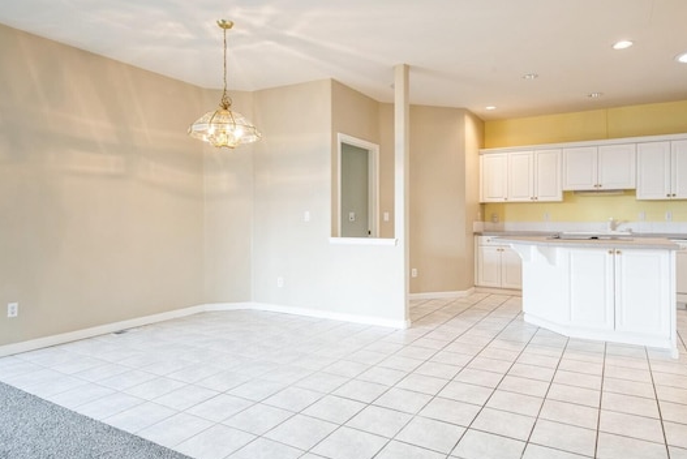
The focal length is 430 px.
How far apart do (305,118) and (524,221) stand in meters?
3.93

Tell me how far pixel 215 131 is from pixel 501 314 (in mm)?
3730

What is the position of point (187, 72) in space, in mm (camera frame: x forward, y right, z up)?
(4877, -1737, 1760)

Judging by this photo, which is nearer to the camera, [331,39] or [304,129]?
[331,39]

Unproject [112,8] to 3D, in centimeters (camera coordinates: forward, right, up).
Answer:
(341, -178, 171)

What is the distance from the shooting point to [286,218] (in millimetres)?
5272

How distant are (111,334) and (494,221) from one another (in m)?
5.59

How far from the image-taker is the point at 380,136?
6.00 metres

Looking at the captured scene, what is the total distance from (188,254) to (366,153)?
2751 millimetres

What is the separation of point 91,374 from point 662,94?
698 centimetres

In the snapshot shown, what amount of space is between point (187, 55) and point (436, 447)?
13.5 feet

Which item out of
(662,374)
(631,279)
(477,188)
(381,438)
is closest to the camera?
(381,438)

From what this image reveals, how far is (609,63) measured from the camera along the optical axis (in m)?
4.27

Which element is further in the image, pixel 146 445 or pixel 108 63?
pixel 108 63

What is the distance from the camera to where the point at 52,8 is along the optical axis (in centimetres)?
345

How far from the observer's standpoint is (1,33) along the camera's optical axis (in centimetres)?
377

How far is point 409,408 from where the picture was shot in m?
2.59

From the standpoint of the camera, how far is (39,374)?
3.35 meters

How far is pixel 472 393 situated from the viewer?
279 cm

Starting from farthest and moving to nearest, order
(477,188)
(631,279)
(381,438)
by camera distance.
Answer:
1. (477,188)
2. (631,279)
3. (381,438)

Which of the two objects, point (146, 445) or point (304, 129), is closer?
point (146, 445)

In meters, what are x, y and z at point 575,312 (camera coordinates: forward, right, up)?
(3.93, 2.21, -0.79)

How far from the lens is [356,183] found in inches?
243
